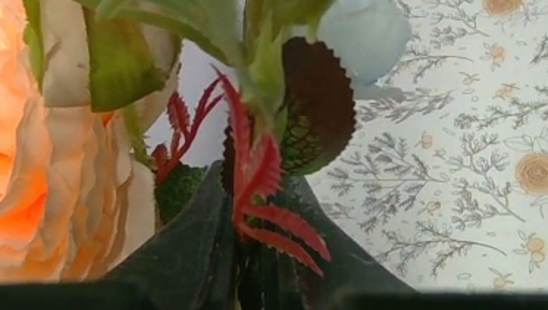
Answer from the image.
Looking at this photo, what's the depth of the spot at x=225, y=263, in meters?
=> From where the picture was taken, the spot at x=225, y=263 is about 0.086 m away.
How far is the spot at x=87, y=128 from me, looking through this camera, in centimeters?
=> Relative to the camera, the spot at x=87, y=128 sits at a depth of 14.9 cm.
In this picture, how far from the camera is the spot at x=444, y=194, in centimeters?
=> Relative to the camera, the spot at x=444, y=194 sits at a depth of 57.7 cm.
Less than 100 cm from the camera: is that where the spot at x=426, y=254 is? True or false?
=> true
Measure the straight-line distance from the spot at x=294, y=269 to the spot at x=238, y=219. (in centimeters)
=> The spot at x=294, y=269 and the spot at x=238, y=219 are 2.2 cm apart.
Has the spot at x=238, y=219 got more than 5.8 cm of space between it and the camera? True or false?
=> true
